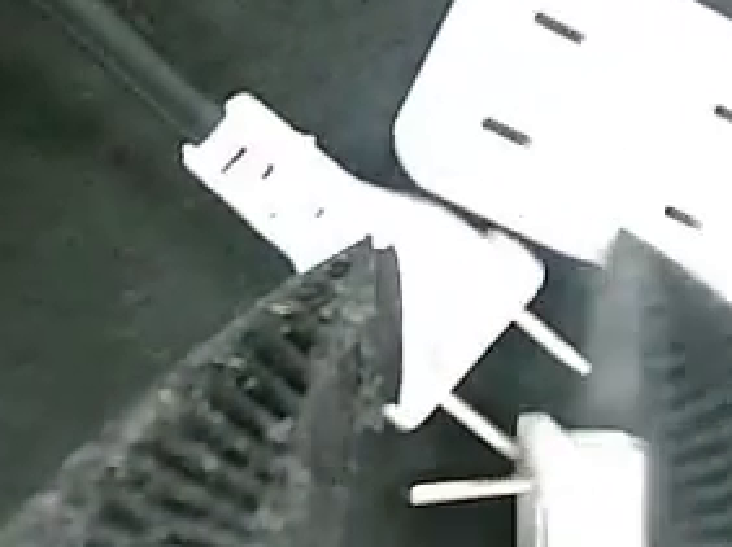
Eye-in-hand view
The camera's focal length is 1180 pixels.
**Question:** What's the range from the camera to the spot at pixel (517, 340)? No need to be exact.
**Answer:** About 0.14 m

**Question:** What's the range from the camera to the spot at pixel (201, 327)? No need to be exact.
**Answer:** About 0.14 m

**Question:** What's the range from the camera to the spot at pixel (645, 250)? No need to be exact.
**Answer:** About 0.12 m

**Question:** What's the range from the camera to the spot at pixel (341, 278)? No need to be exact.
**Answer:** About 0.12 m

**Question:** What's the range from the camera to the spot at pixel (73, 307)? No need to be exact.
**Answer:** About 0.14 m

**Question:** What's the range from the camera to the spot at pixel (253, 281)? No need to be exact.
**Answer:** About 0.14 m

